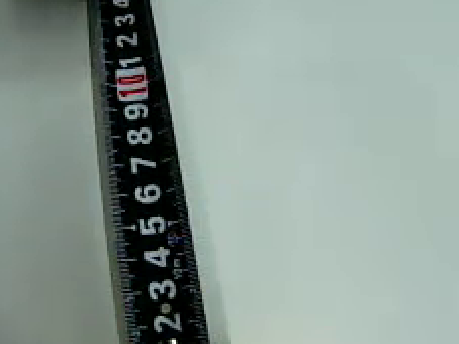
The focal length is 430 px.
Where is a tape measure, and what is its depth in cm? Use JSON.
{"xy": [148, 229], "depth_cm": 12.0}
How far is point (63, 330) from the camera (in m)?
0.130
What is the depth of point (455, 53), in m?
0.160
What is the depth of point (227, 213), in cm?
14.1
